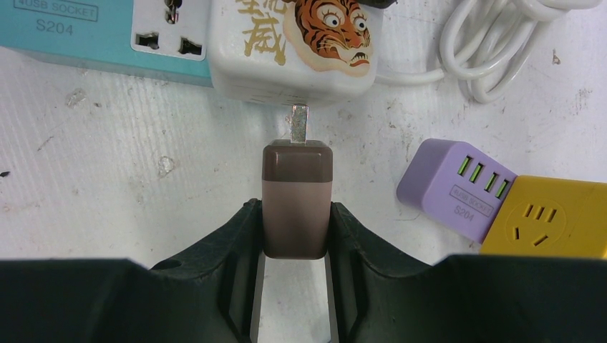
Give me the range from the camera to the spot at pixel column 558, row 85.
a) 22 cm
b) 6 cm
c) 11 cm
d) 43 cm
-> a
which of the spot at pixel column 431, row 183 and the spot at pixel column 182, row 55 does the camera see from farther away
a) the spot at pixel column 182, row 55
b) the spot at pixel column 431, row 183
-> b
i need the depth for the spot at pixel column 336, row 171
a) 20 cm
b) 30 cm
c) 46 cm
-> a
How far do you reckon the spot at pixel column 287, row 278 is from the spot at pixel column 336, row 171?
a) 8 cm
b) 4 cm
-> a
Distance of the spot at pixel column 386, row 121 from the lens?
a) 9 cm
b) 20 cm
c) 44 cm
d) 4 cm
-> b
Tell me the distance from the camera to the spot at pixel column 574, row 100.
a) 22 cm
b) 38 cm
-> a
